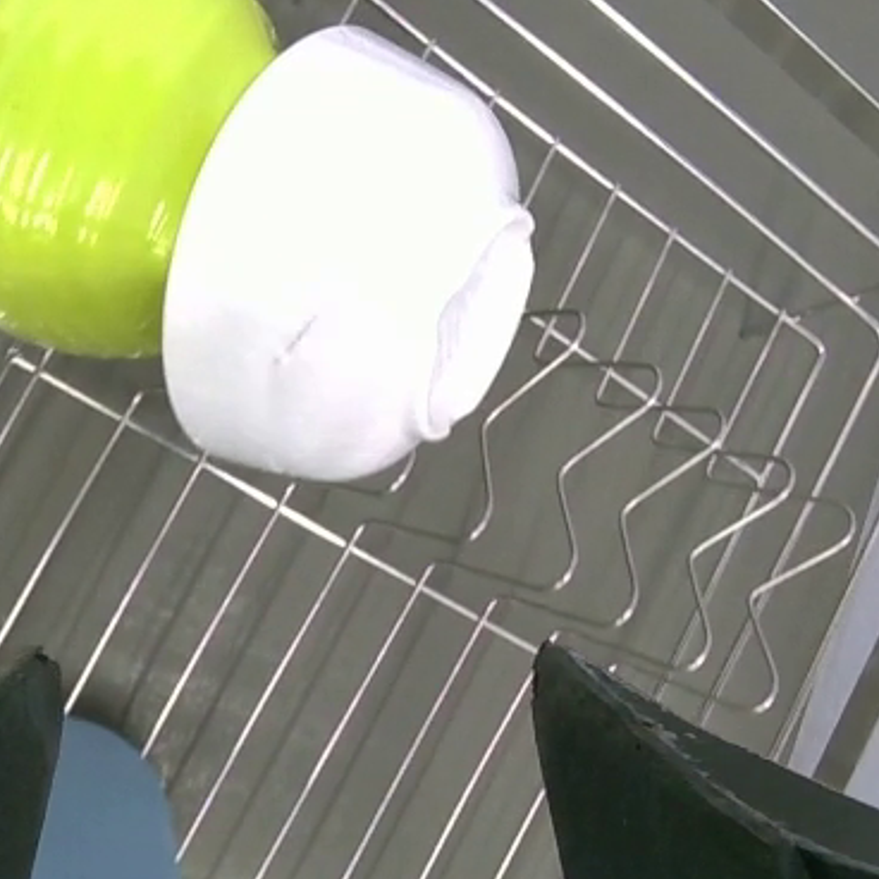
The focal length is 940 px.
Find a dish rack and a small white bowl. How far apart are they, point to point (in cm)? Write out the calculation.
Dish rack: at (662, 495), depth ≈ 39.6 cm
Small white bowl: at (349, 285), depth ≈ 19.7 cm
Gap in the image plane ≈ 14.4 cm
Depth gap = 39.6 - 19.7 = 19.9 cm
Total distance = √(gap in the image plane² + depth gap²) = √(14.4² + 19.9²) = 24.6 cm
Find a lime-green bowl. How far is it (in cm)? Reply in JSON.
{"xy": [106, 70], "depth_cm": 18.4}
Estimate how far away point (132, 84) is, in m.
0.186
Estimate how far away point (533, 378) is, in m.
0.371
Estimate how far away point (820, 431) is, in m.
0.418
